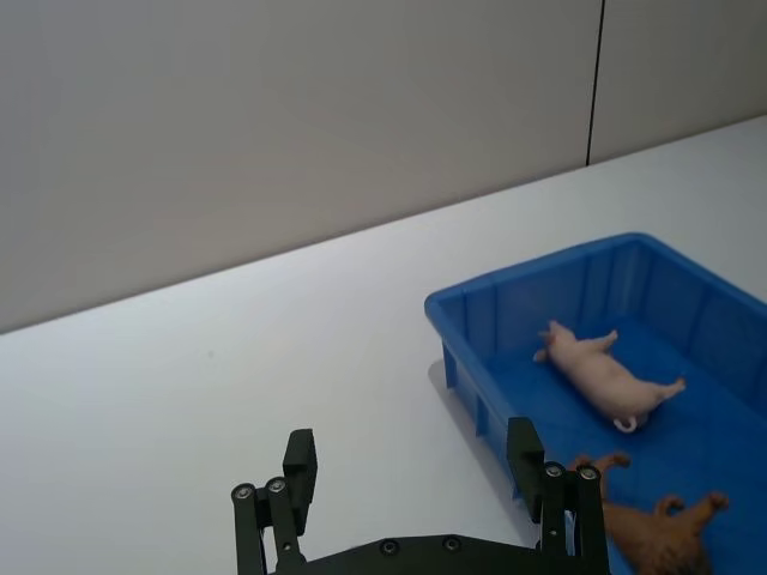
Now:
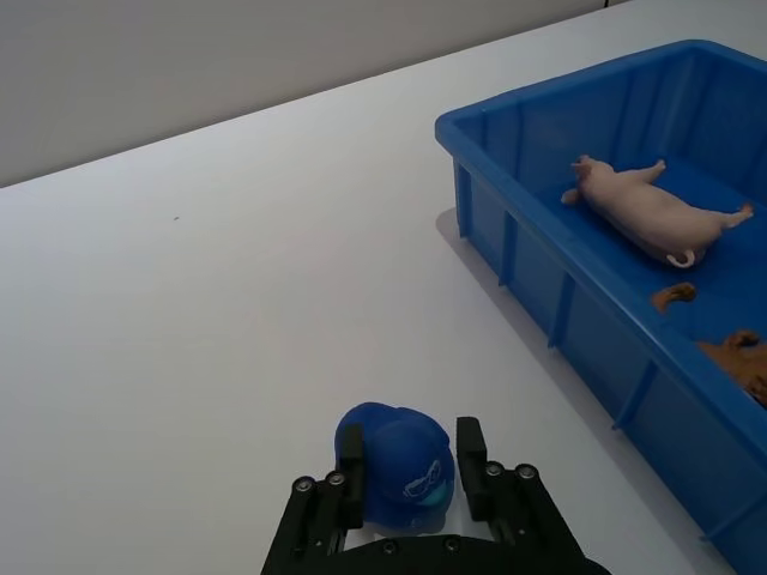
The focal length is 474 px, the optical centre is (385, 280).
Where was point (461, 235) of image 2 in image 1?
[448, 386]
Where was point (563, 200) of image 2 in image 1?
[535, 359]
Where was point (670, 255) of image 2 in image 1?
[617, 420]
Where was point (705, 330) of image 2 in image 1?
[645, 489]
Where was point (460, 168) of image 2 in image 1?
[444, 339]
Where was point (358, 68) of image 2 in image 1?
[372, 217]
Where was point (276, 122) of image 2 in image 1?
[299, 265]
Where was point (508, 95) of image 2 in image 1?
[485, 278]
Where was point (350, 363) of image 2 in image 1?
[347, 502]
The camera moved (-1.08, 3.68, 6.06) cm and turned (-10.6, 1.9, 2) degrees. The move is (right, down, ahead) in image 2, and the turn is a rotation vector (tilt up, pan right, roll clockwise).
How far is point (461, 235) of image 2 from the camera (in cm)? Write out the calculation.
Same point in image 1: (448, 386)
Lens distortion: small
With the camera's turn undone = (448, 386) rotated by (10.6, -1.9, -2) degrees = (433, 294)
Shift in y = 294 - 235 = 59 px
Pixels from centre = 294 - 280 = 14 px
Depth = (focal length * move down - pixels from centre * move ahead) / shift = (474 * 3.68 - 14 * 6.06) / 59 = (1744.32 - 84.84) / 59 = 1659.48 / 59 = 28.1 cm
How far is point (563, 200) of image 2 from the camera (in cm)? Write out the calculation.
Same point in image 1: (535, 359)
Lens distortion: small
With the camera's turn undone = (535, 359) rotated by (10.6, -1.9, -2) degrees = (517, 265)
Shift in y = 265 - 200 = 65 px
Pixels from centre = 265 - 280 = -15 px
Depth = (focal length * move down - pixels from centre * move ahead) / shift = (474 * 3.68 - (-15) * 6.06) / 65 = (1744.32 - (-90.9)) / 65 = 1835.22 / 65 = 28.2 cm
